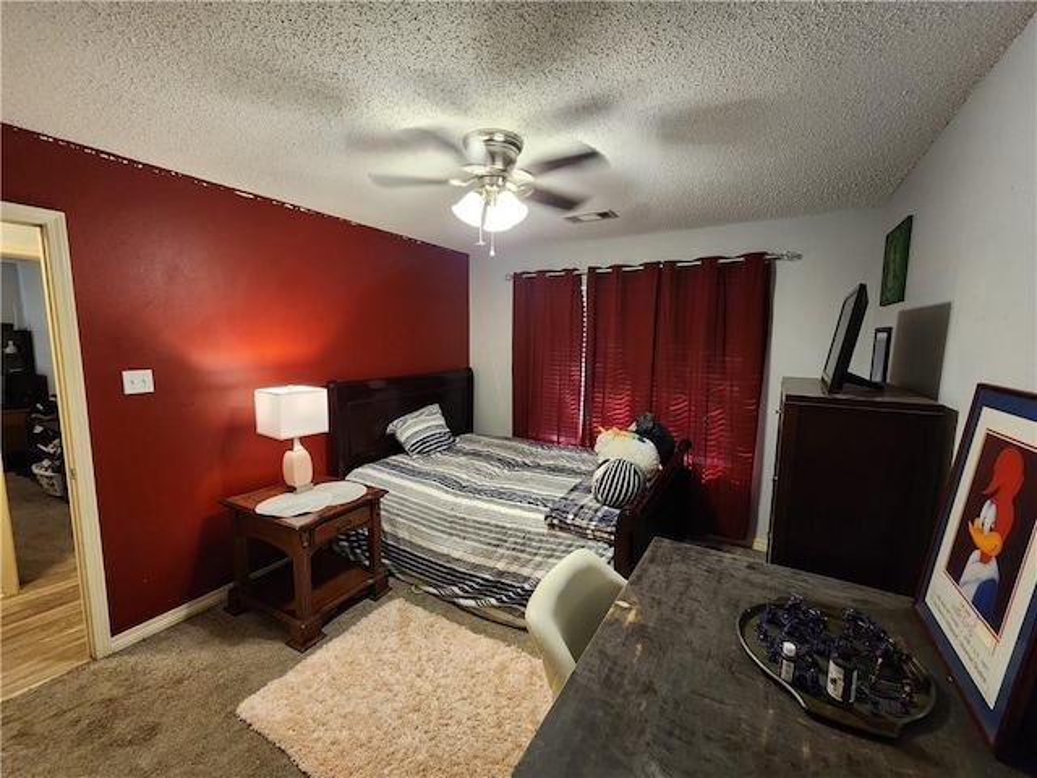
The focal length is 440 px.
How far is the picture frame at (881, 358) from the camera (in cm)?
226.5
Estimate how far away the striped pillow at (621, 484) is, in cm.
237.1
